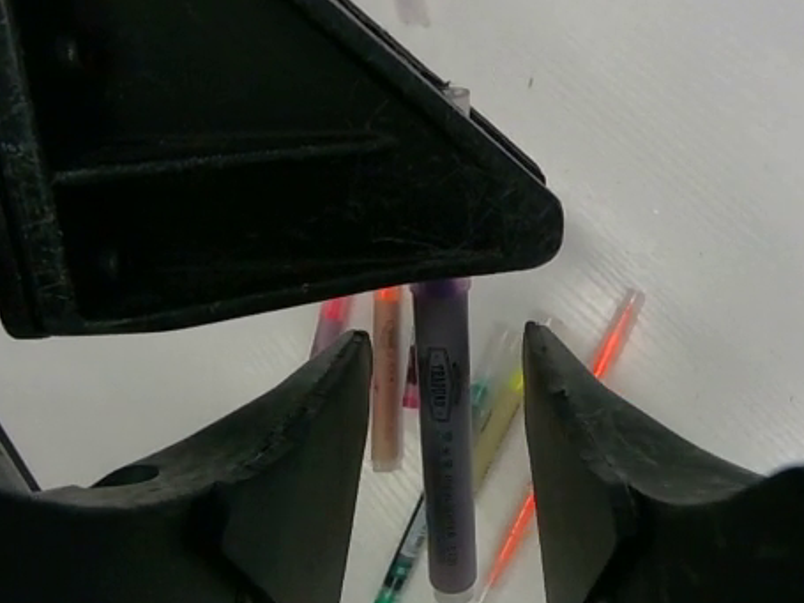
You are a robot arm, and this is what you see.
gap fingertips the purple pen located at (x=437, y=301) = 0.9 in
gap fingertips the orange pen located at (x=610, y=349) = 6.9 in
